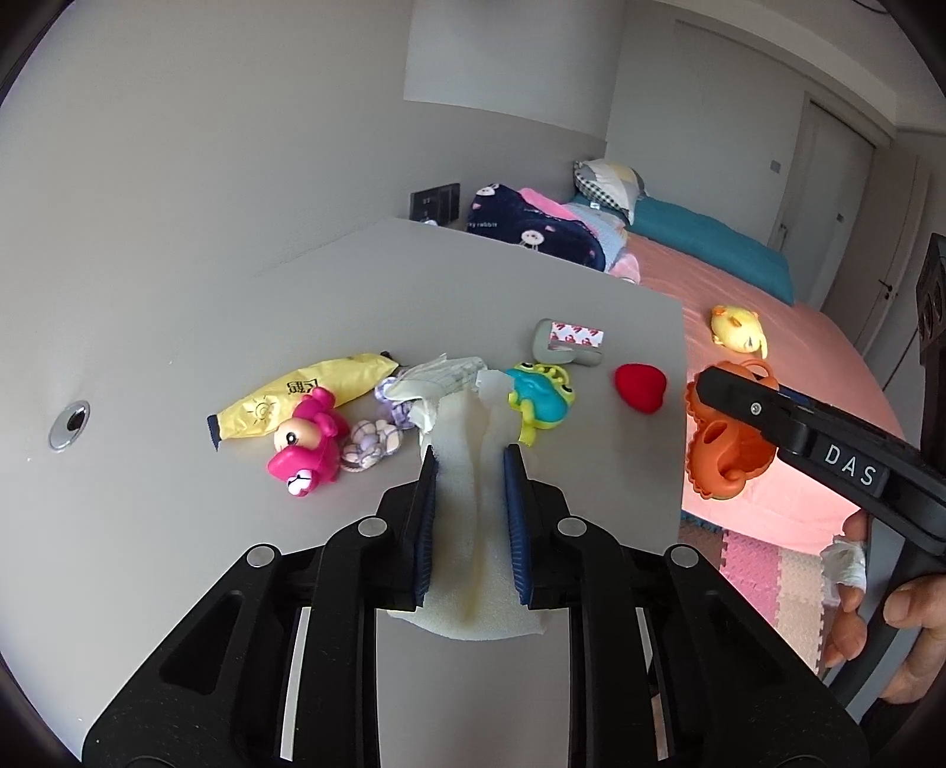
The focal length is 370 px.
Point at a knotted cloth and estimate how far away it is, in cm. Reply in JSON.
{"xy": [373, 443], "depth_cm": 20.6}
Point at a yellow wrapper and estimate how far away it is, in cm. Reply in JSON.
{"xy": [292, 398], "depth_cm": 21.7}
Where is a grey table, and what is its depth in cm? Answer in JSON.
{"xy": [237, 331], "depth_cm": 30.0}
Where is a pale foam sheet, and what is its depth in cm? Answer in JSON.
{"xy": [470, 532], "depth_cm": 9.4}
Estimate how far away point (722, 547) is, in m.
0.900
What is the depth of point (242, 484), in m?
0.185
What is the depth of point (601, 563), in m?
0.064
